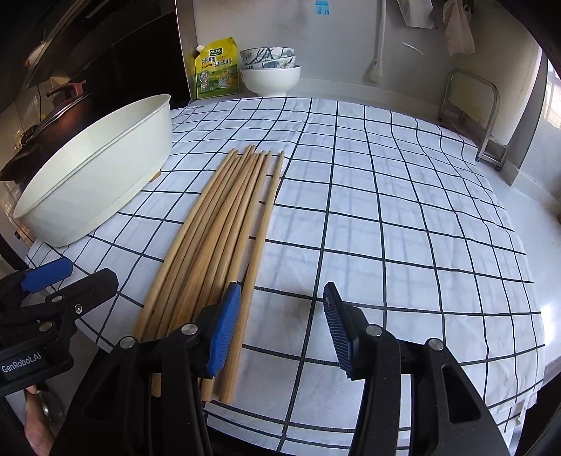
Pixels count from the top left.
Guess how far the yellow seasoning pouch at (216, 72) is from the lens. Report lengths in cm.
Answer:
42.6 cm
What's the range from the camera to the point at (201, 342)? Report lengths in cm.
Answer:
7.1 cm
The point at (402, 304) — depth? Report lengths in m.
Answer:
0.123 m
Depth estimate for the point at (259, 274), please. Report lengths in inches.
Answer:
5.6 in
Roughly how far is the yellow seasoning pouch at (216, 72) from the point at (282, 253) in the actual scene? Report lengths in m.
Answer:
0.557 m
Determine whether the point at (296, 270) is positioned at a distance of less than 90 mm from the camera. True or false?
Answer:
false
